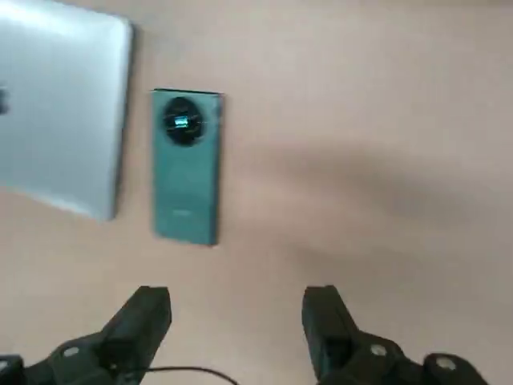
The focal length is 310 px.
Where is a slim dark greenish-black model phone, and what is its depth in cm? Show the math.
Pixel: (186, 115)
Edge pixels: (182, 239), (187, 91)
Size in pixels = sqrt((187 - 182)^2 + (239 - 91)^2) = 148 px
Physical size ≈ 15.3 cm
Depth = focal length * physical size / size in pixels = 310 * 15.3 / 148 = 32.0 cm
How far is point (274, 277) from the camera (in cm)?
33.6
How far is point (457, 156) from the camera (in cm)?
26.6
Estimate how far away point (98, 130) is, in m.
0.327
